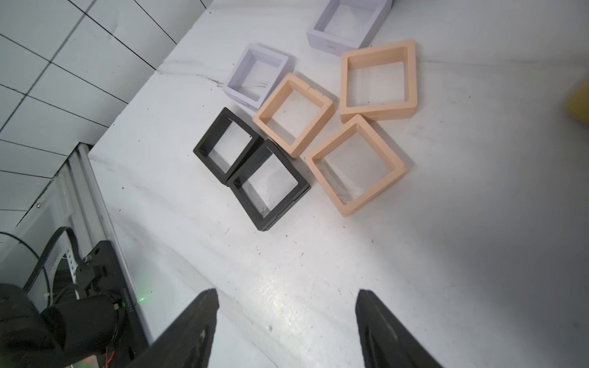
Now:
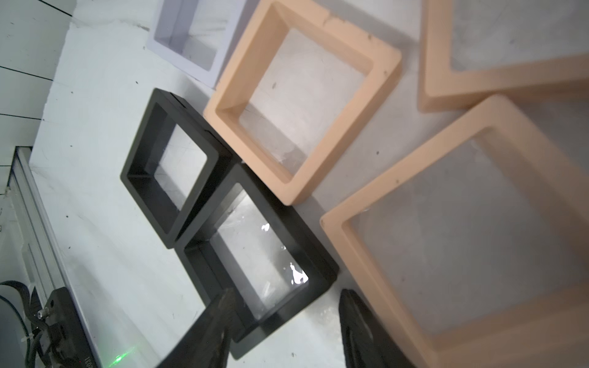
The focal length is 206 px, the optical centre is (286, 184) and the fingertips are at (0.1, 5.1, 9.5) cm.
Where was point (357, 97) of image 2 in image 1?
[317, 113]
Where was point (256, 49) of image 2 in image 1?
[279, 96]
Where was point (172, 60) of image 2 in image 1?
[237, 96]
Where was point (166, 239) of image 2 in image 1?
[222, 179]
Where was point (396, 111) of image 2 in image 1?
[333, 122]
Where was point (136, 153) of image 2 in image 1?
[206, 138]
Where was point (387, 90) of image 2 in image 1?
[329, 115]
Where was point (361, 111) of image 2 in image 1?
[319, 118]
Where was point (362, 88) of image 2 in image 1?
[319, 112]
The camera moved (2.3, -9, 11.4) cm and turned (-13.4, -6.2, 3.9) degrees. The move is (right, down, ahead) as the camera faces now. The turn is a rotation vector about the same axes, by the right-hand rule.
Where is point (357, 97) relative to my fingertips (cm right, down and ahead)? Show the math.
Match in image 1: (317, 113)
Lens distortion: small, but non-square pixels can throw off triangulation
Depth by eye ≈ 7.8 cm
Right of the camera ≈ 2.7 cm
Down from the camera ≈ -3.1 cm
Offset = (right, down, depth) - fingertips = (2.7, -3.1, 7.8) - (0.1, 5.1, 9.5) = (2.6, -8.2, -1.7) cm
Would closing now pinch that exact spot? no
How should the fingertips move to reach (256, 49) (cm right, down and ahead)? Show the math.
Match in image 1: (279, 96)
Lens distortion: small
With the camera's turn undone = (279, 96) rotated by (13.4, 6.2, -3.9) degrees = (293, 31)
Parallax in x = 293 - 256 = 37 px
Pixels from centre = 293 - 286 = 7 px
Depth = (focal length × move right - pixels from centre × move ahead) / parallax = (206 × 2.3 - 7 × 11.4) / 37 = (473.8 - 79.8) / 37 = 394 / 37 = 10.6 cm
Right of the camera ≈ -1.5 cm
Down from the camera ≈ -6.4 cm
Offset = (right, down, depth) - fingertips = (-1.5, -6.4, 10.6) - (0.1, 5.1, 9.5) = (-1.6, -11.5, 1.1) cm
Would closing now pinch that exact spot? no
